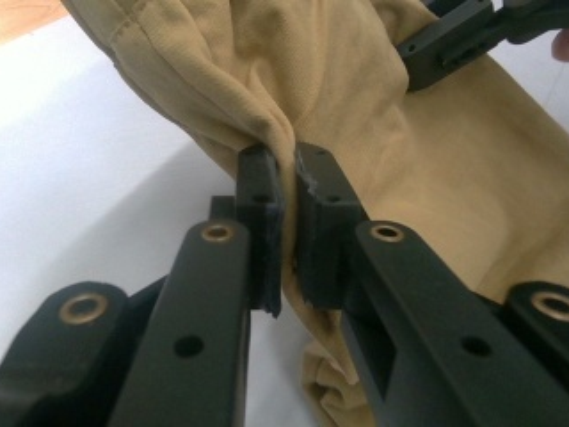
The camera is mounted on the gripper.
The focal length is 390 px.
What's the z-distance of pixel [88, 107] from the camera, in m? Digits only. 0.219
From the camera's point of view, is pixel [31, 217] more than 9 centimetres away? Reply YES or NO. YES
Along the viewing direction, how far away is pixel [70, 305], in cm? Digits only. 6.1
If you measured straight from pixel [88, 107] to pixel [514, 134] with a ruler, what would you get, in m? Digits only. 0.228
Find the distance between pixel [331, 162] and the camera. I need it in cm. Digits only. 10.2
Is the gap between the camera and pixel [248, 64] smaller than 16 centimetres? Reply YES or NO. YES
